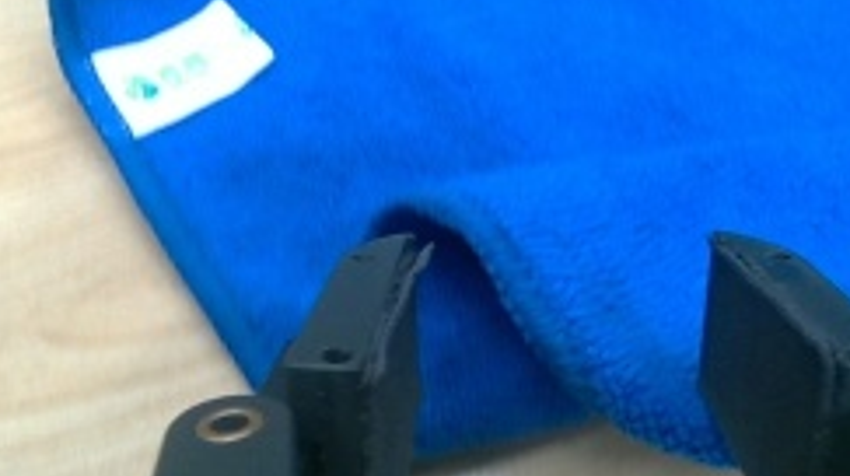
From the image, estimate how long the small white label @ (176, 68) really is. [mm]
Roughly 35 millimetres.
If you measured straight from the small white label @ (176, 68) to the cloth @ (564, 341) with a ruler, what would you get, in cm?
Roughly 11.1 centimetres.
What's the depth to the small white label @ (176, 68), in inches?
Roughly 6.5 inches.
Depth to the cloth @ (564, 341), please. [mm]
Roughly 107 millimetres.
